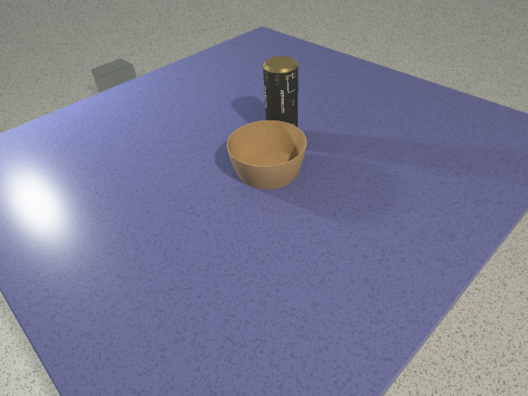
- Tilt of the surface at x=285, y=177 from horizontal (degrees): 75
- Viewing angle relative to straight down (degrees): 47
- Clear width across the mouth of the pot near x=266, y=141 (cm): 12
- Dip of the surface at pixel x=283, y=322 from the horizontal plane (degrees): 0
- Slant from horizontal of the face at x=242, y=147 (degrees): 76
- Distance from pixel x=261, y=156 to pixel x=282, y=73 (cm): 13
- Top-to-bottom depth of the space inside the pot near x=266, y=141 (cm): 5
